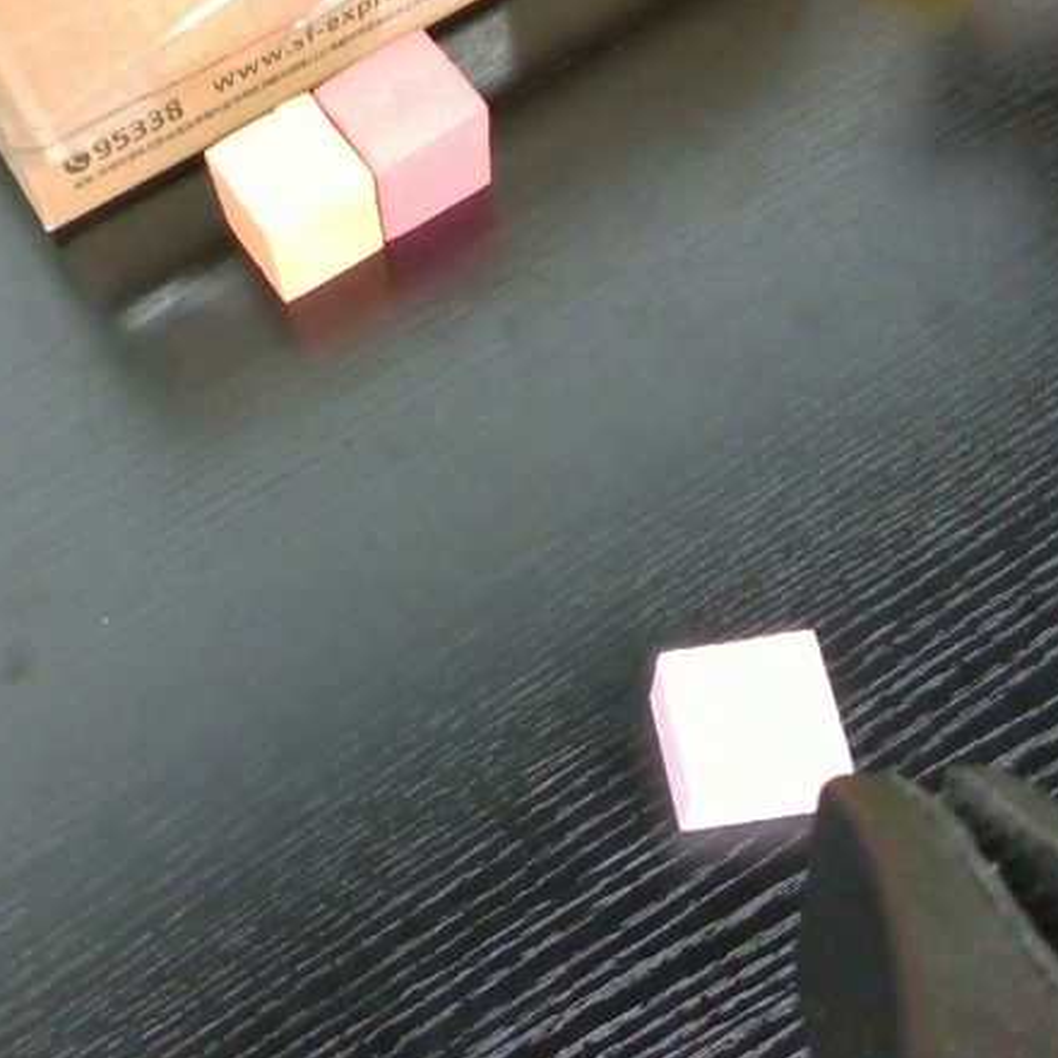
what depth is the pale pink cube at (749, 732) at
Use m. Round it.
0.34

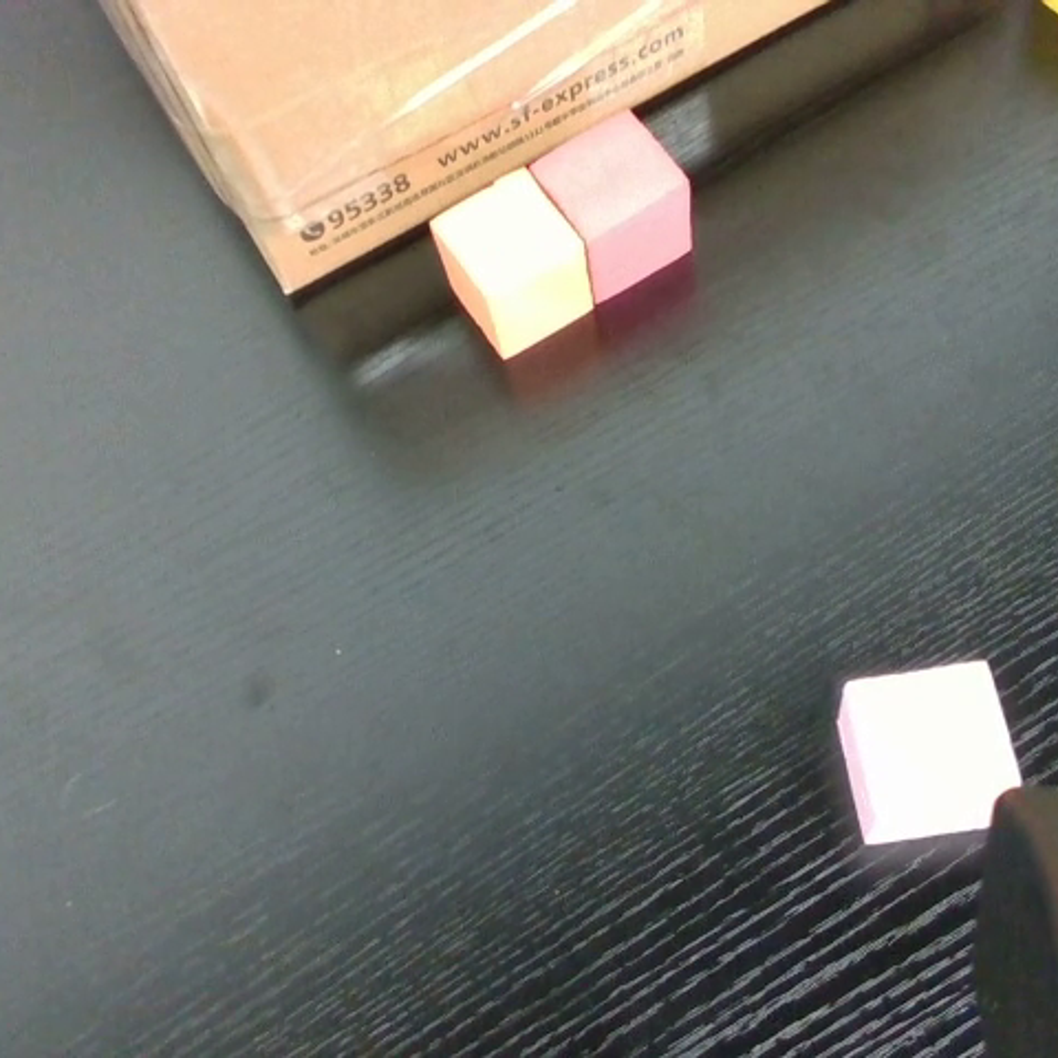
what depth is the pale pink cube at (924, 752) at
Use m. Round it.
0.34

